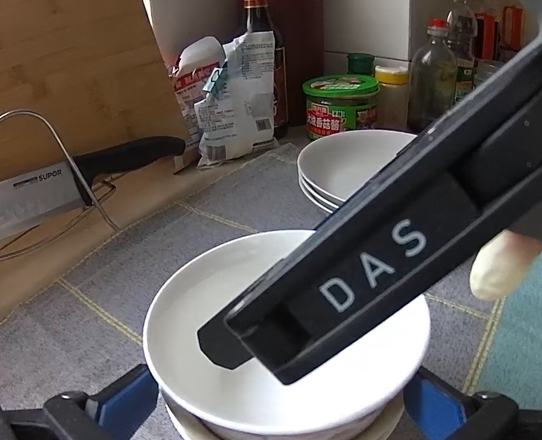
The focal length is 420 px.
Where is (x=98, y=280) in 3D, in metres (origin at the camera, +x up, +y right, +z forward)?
(-0.047, -0.143, 0.327)

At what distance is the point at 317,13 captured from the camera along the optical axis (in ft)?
1.888

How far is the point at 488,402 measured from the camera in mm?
89

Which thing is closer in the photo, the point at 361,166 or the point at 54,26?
the point at 54,26

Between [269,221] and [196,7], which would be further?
[196,7]

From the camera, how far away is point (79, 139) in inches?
14.07

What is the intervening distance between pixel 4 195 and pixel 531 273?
0.436m

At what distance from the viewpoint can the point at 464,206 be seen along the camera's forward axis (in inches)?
2.42

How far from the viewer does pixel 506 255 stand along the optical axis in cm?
10.8

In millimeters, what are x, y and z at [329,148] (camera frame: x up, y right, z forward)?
(74, 59, 427)

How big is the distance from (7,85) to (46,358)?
23.3cm

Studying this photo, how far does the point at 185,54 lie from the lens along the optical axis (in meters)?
0.514

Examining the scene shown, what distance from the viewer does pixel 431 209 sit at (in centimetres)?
6.3

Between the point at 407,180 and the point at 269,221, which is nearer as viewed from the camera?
the point at 407,180

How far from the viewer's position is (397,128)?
0.574 meters

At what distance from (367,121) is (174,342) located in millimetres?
442

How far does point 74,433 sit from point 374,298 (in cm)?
6.9
